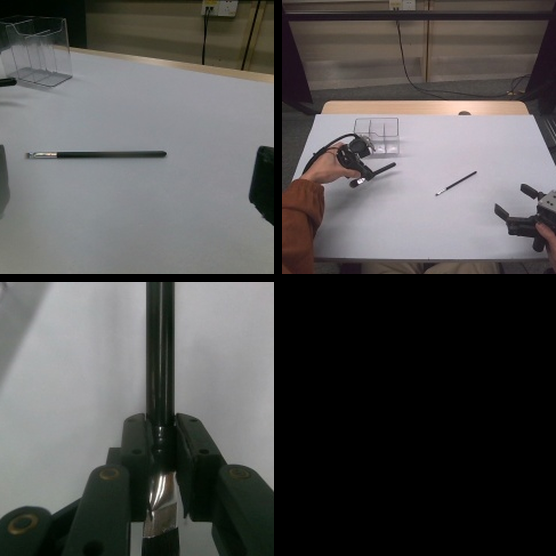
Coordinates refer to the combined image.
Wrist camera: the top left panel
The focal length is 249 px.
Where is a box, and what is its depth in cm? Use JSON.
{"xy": [32, 48], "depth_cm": 39.7}
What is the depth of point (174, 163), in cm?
24.7
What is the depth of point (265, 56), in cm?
130.2
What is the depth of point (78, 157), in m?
0.264
